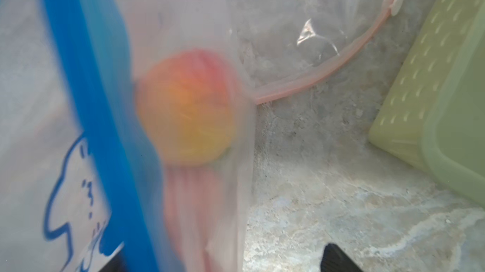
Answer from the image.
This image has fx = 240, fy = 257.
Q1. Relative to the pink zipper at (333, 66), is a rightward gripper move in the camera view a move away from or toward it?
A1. toward

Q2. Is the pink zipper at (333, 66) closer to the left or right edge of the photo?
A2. right

